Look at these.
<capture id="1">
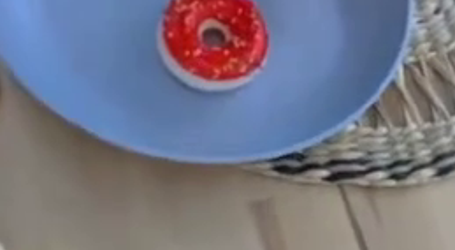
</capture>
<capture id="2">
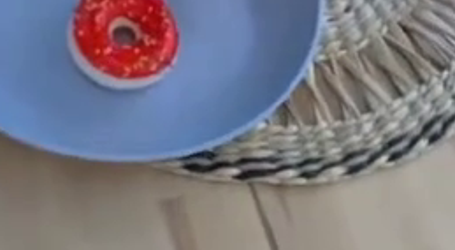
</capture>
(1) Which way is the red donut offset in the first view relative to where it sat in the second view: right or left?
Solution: right
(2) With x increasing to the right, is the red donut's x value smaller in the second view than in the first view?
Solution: yes
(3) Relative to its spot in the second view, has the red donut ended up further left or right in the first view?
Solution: right
